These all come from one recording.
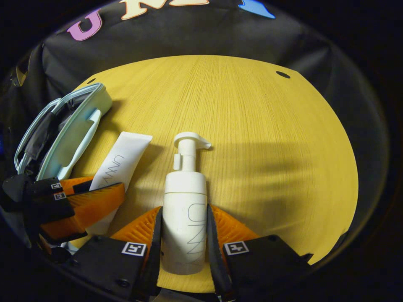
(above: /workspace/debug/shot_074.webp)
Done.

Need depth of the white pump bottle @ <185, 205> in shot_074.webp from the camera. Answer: 0.113 m
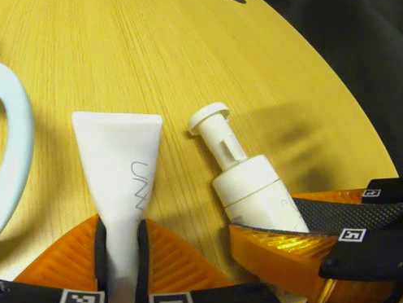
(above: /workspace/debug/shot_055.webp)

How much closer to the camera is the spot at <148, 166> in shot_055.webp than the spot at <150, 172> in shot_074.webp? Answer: 0.032 m
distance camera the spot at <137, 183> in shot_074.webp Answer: 0.167 m
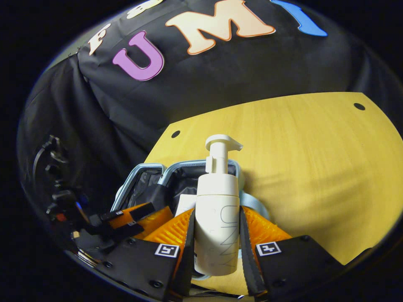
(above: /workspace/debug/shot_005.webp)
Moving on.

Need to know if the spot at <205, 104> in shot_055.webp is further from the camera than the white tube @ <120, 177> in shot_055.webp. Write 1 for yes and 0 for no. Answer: 1
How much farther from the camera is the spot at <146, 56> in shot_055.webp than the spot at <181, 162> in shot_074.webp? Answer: 0.110 m
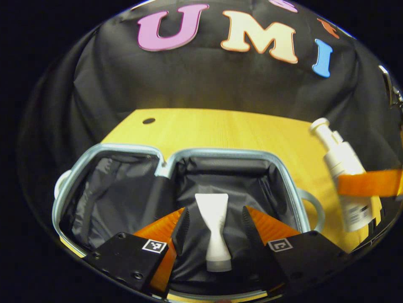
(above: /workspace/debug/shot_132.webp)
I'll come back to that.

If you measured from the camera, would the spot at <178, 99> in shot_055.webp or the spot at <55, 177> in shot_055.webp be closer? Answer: The spot at <55, 177> in shot_055.webp
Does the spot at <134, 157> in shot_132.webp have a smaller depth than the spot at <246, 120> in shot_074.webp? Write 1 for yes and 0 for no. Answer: 0
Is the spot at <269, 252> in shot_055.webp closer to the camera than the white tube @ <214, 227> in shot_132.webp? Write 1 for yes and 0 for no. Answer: 1
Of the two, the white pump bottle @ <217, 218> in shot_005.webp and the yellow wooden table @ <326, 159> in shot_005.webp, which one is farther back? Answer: The yellow wooden table
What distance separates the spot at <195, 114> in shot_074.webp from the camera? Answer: 0.234 m
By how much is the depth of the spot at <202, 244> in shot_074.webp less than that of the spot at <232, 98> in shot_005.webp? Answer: 0.498 m
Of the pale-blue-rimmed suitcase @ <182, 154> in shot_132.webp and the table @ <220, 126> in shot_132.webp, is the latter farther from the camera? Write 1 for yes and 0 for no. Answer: 1
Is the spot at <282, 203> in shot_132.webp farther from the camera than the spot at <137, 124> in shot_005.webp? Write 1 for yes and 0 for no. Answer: 0
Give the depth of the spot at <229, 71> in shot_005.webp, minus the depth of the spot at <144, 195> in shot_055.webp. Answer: 0.341 m
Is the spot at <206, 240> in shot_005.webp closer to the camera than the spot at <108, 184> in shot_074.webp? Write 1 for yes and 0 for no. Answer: 1
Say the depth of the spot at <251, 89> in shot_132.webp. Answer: 0.518 m
